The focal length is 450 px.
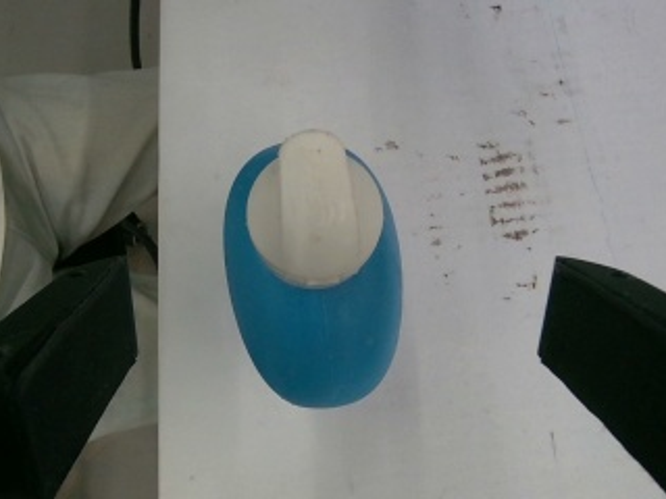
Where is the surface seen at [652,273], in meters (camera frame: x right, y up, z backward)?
(0.209, -0.016, -0.315)

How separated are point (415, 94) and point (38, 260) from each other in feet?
1.201

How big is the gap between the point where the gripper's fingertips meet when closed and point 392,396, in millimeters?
193

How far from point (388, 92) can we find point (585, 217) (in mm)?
161

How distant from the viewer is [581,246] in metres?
0.315

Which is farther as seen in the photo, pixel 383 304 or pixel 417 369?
pixel 417 369

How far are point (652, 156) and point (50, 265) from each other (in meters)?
0.538

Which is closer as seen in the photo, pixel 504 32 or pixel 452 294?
pixel 452 294

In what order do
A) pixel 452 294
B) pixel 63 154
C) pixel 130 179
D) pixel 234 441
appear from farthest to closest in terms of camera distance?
pixel 130 179, pixel 63 154, pixel 452 294, pixel 234 441

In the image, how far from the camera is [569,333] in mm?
92

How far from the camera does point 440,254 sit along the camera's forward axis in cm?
30.6

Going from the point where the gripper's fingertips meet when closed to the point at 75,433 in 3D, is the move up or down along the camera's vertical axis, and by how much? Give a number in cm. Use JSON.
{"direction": "down", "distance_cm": 2.4}

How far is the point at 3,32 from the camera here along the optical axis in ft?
3.388

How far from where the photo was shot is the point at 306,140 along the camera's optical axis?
10.1 cm

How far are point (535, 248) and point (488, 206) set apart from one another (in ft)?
0.135

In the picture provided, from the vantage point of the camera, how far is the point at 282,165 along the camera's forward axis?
0.101 meters

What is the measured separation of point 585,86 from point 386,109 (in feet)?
0.487

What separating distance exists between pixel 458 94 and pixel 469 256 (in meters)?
0.120

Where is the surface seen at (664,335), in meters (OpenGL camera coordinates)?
(0.049, -0.013, -0.072)

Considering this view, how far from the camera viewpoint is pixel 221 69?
326 mm

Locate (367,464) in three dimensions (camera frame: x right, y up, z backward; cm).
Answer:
(2.0, -12.9, -27.2)

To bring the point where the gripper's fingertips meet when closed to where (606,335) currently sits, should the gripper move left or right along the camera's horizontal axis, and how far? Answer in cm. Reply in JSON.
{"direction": "right", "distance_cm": 4.8}

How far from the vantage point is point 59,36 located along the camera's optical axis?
1.038m

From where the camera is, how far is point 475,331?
0.296m

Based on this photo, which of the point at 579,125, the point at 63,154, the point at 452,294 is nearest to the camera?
the point at 452,294

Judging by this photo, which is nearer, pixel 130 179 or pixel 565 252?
pixel 565 252

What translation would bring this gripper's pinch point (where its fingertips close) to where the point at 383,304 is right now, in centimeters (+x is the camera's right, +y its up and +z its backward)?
(1.5, -0.9, -1.7)
